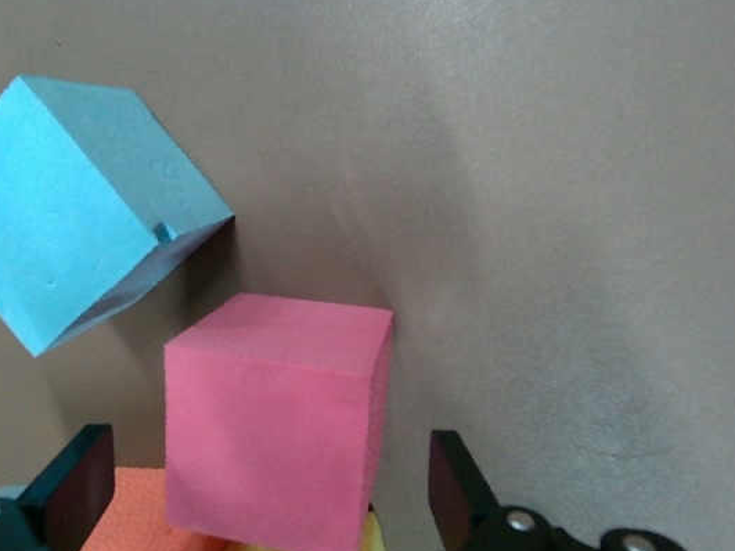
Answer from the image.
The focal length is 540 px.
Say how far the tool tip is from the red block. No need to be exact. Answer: Close to 2 cm.
